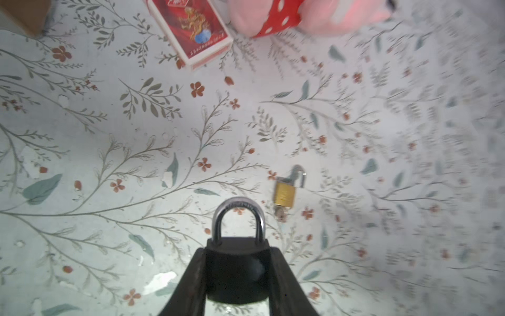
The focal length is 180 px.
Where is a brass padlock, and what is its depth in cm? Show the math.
Position in the image: (284, 186)
Opposite edges: (283, 206), (295, 165)
Span in pixels = sqrt((295 - 283)^2 + (206 - 165)^2) = 43 px
Real span: about 5.2 cm
Depth = focal length * real span / span in pixels = 180 * 5.2 / 43 = 21.8 cm
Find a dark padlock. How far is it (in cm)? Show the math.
Position in the image: (237, 263)
Opposite edges: (205, 250), (269, 250)
Span in pixels = 269 - 205 = 64 px
Real span: about 3.0 cm
Depth = focal length * real span / span in pixels = 180 * 3.0 / 64 = 8.4 cm
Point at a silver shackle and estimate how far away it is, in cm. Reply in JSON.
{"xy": [246, 204], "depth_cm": 8.9}
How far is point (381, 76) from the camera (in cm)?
27.6
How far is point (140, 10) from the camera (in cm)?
18.8
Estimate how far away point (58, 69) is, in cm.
16.7
